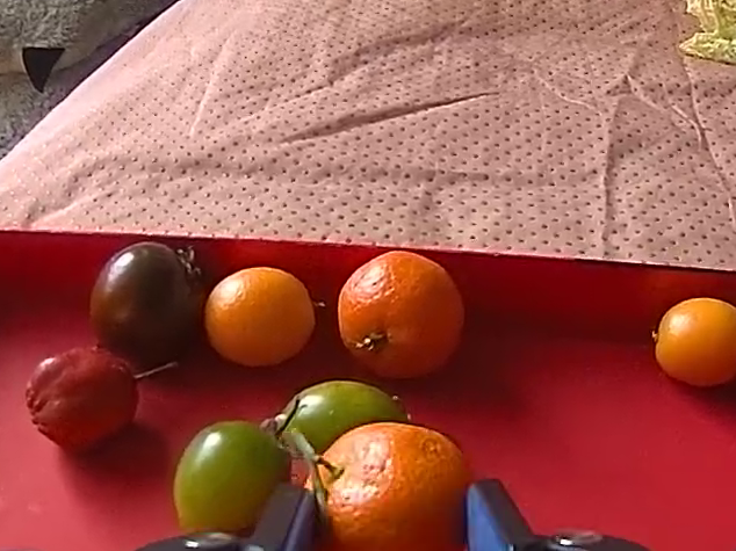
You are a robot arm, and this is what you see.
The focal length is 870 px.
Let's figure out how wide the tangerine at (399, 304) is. 4.0 centimetres.
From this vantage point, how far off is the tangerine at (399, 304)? 26.7 centimetres.
